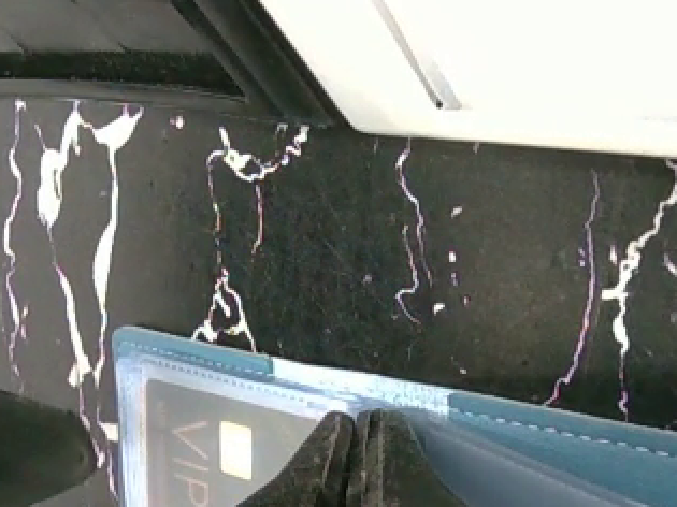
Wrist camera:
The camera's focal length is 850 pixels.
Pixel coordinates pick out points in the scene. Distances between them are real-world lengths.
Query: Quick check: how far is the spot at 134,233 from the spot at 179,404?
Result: 4.3 cm
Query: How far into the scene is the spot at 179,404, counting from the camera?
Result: 18.6 cm
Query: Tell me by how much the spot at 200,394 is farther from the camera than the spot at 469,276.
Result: 4.3 cm
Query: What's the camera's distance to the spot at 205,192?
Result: 18.2 cm
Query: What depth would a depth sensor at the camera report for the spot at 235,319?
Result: 18.0 cm
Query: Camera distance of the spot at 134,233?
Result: 20.1 cm
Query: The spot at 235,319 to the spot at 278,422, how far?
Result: 2.6 cm
